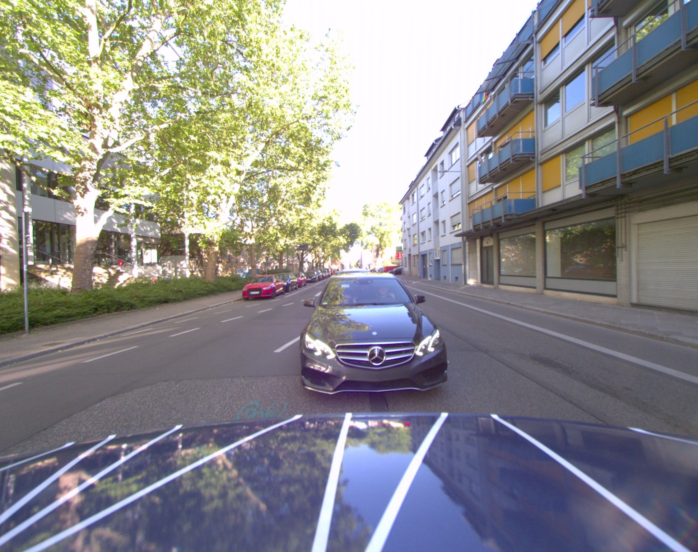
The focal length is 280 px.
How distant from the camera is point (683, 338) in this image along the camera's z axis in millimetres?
5964

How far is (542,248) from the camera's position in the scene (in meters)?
12.8

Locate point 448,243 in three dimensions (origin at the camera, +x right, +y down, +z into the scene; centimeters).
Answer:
(894, -292, 2531)

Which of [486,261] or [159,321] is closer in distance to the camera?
[159,321]

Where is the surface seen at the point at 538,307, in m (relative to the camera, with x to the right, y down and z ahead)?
(7.05, 1.17, 10.53)

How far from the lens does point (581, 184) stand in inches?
347

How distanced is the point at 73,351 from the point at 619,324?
13.7 metres

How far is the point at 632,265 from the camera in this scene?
8.79m

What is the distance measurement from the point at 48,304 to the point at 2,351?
2.60 metres

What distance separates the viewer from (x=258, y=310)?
12.6 meters

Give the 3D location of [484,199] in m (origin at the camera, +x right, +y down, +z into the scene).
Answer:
(8.87, -5.03, 18.40)

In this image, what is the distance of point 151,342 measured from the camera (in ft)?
24.2

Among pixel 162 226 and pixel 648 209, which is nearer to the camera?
pixel 648 209

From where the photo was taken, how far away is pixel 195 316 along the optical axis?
38.6 feet

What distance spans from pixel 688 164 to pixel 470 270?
15032 millimetres

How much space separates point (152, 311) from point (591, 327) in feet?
51.4

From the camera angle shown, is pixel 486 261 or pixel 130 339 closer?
pixel 130 339

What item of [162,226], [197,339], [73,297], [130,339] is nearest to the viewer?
[197,339]

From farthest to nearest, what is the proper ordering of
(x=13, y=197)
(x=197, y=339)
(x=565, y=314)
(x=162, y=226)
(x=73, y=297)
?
(x=162, y=226) → (x=13, y=197) → (x=73, y=297) → (x=565, y=314) → (x=197, y=339)

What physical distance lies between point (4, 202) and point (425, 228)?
3237 cm

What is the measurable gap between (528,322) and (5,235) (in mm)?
22834

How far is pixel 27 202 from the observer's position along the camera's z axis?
1548 centimetres

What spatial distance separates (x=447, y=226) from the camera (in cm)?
2525
